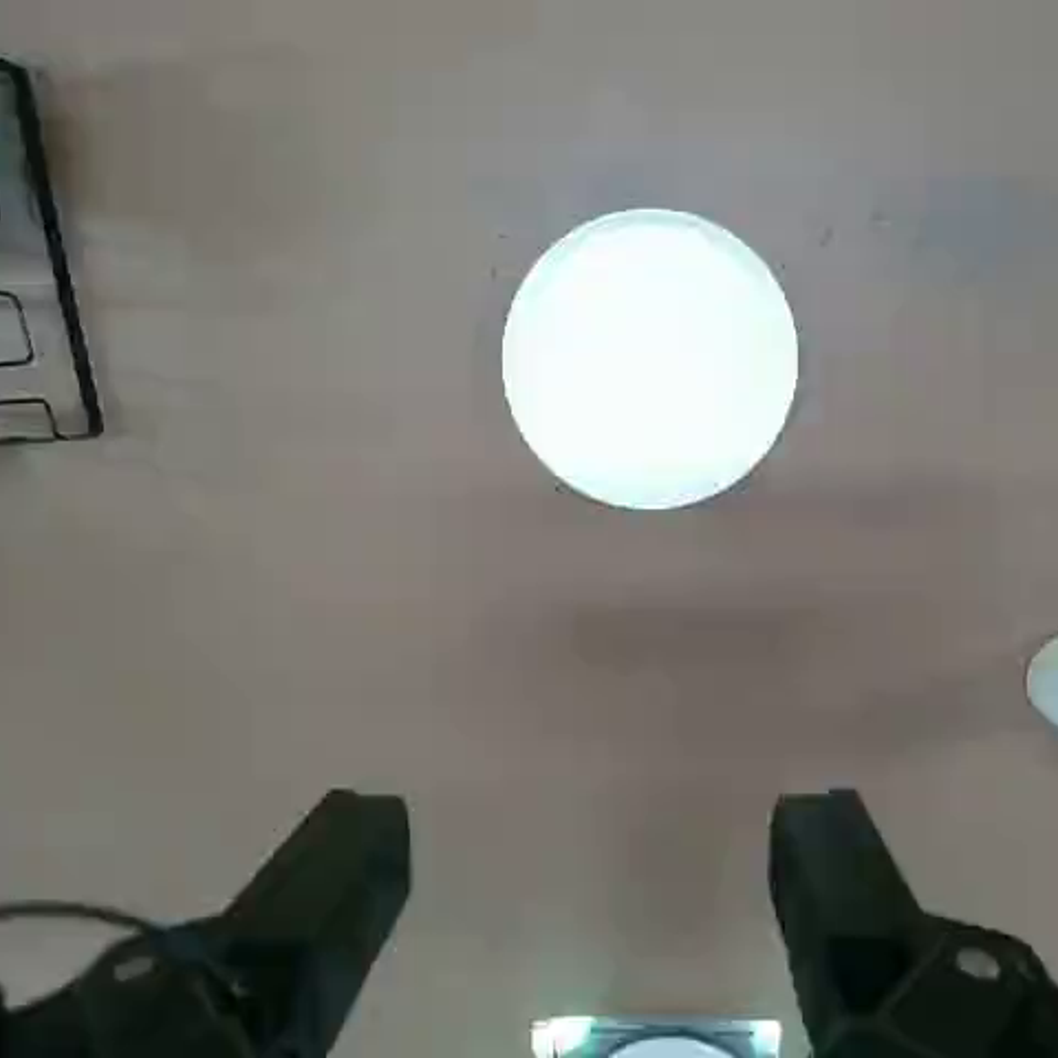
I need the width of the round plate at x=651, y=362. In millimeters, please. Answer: ~183 mm
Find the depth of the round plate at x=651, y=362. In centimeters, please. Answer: ~54.7 cm
